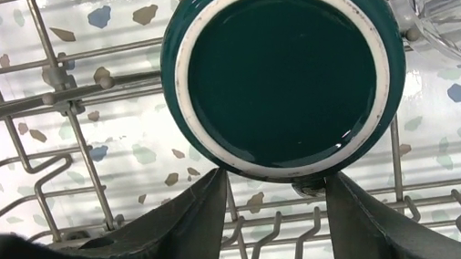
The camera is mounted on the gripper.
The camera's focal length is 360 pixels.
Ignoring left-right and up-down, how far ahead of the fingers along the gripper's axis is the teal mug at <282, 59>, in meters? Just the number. 0.007
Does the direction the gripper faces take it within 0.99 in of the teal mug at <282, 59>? No.
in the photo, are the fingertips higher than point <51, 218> Yes.
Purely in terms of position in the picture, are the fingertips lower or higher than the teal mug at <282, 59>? Lower.
